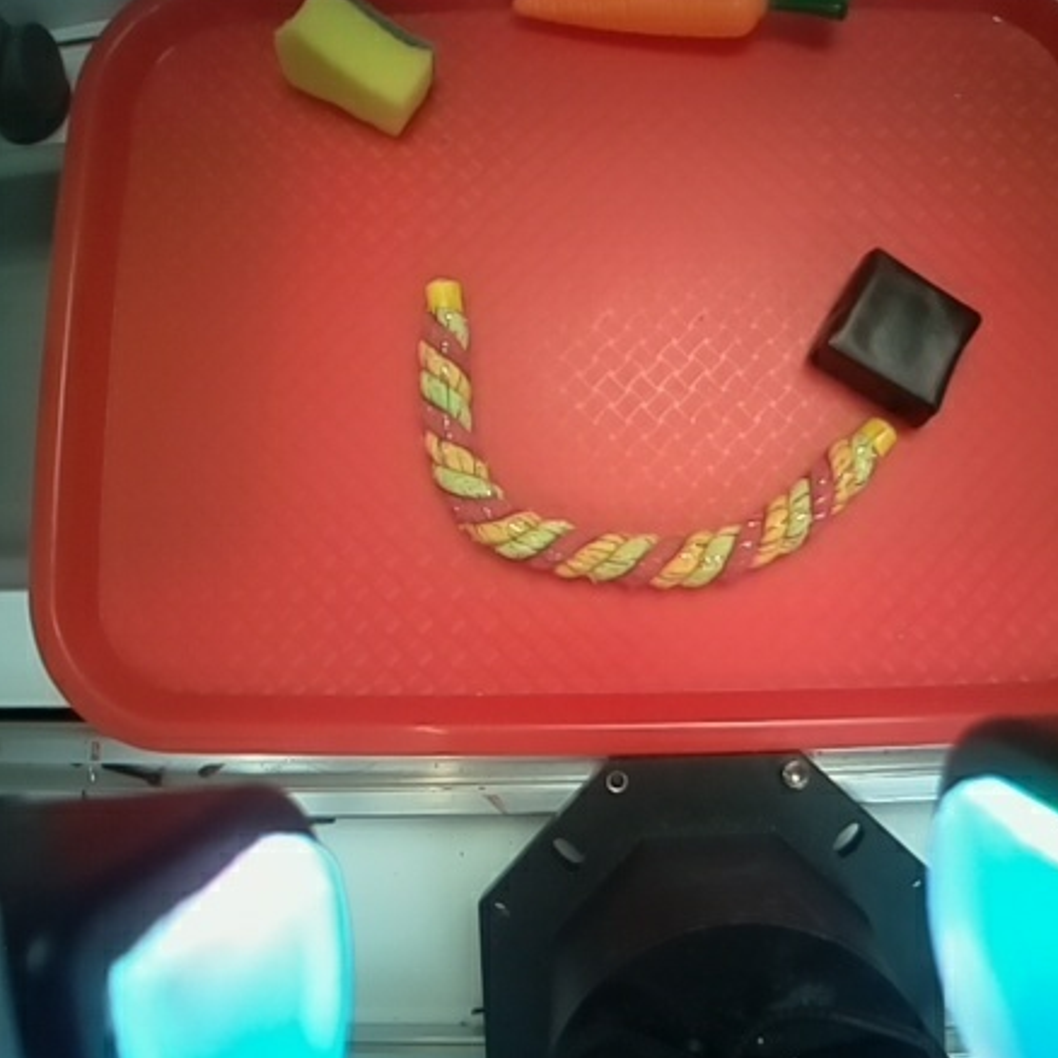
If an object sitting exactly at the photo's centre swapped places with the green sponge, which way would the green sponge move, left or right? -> right
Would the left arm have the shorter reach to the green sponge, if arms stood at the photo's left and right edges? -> yes
